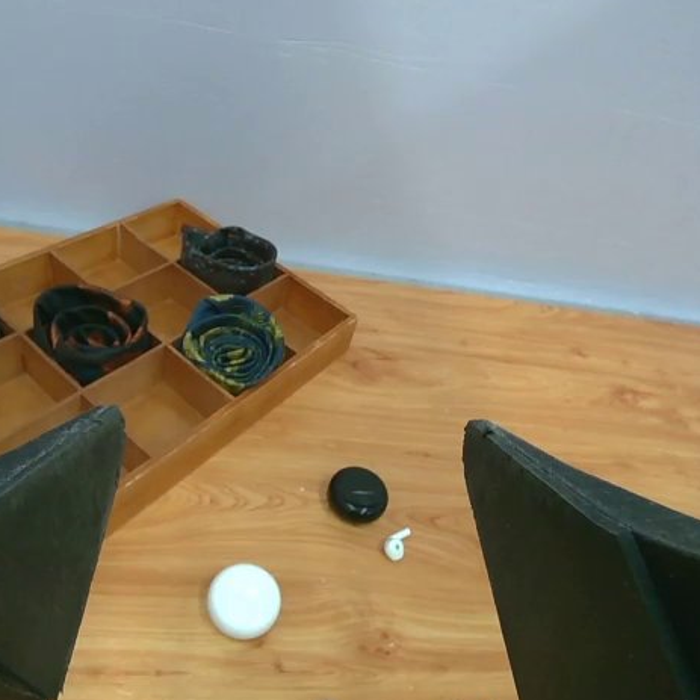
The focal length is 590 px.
(1) Say whether the arm needs to shift left or right to align with the black case seen at (357,493).
Solution: right
(2) how far is the black case seen at (357,493) in front of gripper along the direction its pointing
[meters]
Solution: 0.135
(3) Is the white case seen at (245,600) right of the gripper or left of it?
Solution: left
